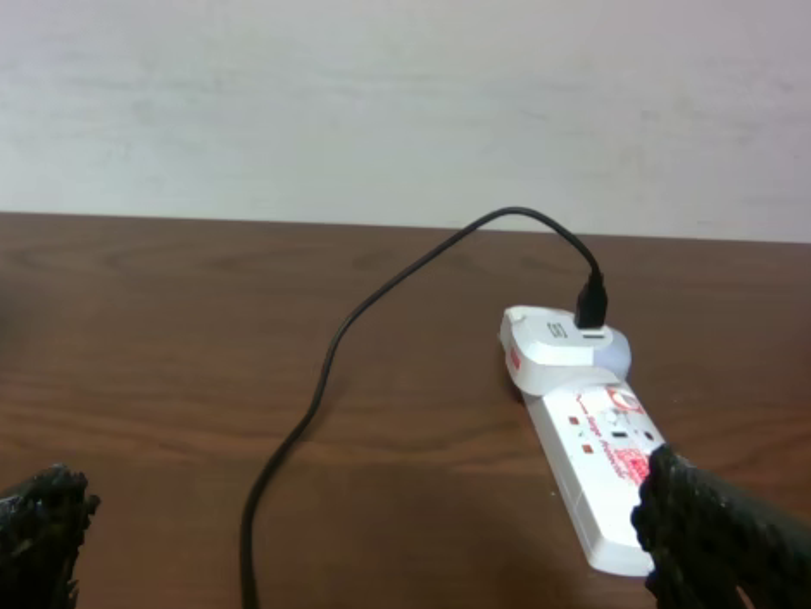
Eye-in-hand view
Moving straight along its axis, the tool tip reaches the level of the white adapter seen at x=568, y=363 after 8.5 inches.
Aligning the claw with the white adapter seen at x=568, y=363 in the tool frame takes 5.1 inches right and 3.7 inches down.
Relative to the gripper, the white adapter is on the right.
